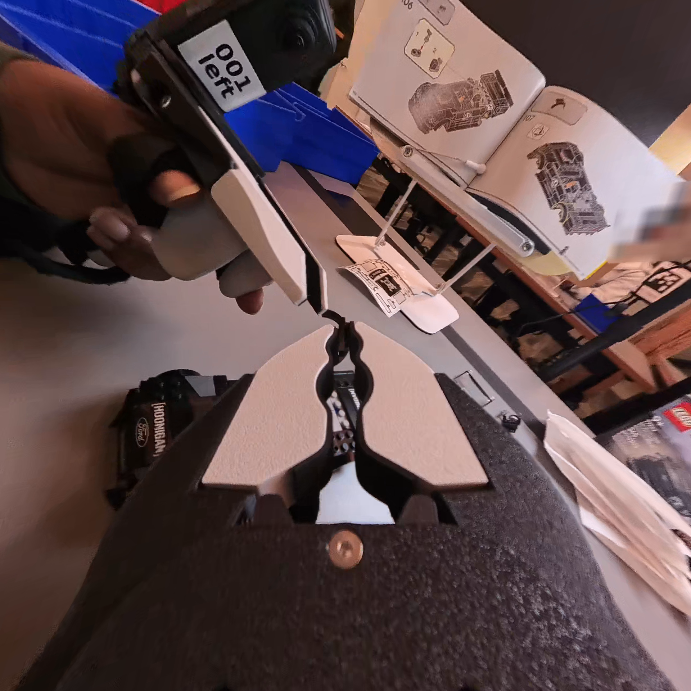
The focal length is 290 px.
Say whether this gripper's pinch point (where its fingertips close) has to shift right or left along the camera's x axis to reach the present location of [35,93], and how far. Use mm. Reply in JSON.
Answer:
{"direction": "left", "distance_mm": 138}

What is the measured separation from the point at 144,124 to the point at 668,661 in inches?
21.55

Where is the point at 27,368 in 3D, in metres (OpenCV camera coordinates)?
(-0.171, 0.012, 0.156)

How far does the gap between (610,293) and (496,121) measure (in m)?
1.601

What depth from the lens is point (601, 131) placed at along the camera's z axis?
299 millimetres

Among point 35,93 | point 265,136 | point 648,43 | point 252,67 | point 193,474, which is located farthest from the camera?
point 265,136

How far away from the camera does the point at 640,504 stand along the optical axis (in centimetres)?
30.9

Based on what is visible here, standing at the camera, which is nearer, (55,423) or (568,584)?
(568,584)

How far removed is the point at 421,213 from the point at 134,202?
1.904 m

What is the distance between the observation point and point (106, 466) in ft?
0.479

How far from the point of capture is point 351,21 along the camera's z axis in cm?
168.6

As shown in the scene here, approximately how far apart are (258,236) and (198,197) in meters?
0.033

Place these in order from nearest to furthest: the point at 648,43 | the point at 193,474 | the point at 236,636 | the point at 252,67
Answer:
the point at 236,636 → the point at 193,474 → the point at 252,67 → the point at 648,43

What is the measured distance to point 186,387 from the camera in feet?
0.537

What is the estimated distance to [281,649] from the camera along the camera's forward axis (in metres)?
0.039

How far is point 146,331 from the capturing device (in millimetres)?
204

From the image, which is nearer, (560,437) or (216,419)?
(216,419)

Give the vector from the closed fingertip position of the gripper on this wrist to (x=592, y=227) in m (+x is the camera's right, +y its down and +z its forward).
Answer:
(0.267, -0.119, 0.170)

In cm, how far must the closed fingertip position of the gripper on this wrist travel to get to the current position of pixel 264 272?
6.2

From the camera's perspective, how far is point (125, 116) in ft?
0.429

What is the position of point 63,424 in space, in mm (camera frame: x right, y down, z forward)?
(-144, 40, 148)

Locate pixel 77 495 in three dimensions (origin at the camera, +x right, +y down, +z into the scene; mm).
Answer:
(-124, 69, 134)

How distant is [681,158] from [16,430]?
0.617m

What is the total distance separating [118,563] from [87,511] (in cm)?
11.9

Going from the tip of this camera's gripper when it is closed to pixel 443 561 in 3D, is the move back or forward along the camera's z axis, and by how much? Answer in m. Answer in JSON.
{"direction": "back", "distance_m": 0.096}

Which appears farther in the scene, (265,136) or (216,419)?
(265,136)

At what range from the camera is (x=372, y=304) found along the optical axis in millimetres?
400
